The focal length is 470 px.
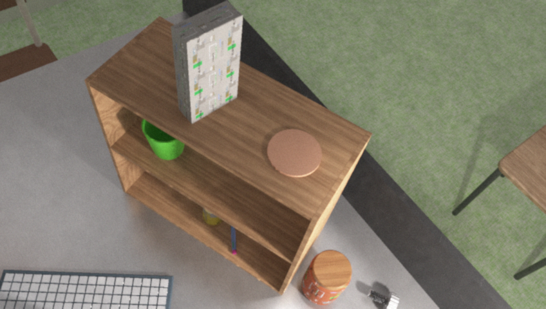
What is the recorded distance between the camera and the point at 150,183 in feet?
3.759

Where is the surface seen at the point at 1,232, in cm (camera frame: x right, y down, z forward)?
(-61.0, 17.4, 105.2)

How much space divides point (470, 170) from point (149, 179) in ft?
5.946

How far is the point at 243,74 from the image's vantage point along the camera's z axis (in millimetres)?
833

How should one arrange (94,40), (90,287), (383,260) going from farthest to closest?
(94,40) → (383,260) → (90,287)

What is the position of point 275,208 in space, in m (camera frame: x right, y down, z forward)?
(0.006, 0.106, 0.926)

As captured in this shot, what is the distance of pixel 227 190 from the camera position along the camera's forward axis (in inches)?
36.78

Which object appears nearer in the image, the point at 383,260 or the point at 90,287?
the point at 90,287

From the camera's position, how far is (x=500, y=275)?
2.111 meters

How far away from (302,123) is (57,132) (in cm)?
73.0

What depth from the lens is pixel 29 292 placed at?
97.6 cm

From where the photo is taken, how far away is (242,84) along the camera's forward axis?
82.1 centimetres

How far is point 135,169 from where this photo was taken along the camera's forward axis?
1.112 m

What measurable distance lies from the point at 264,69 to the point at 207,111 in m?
0.491

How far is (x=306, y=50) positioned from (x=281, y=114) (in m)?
1.993

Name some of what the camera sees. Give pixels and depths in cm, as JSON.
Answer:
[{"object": "coaster", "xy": [294, 152], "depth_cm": 75.4}, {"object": "jar", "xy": [326, 277], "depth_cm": 95.2}, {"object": "pen", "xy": [233, 240], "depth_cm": 108.3}, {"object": "box", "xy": [207, 60], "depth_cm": 66.8}]

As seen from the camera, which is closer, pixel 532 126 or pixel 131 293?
pixel 131 293

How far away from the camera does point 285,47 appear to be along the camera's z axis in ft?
8.866
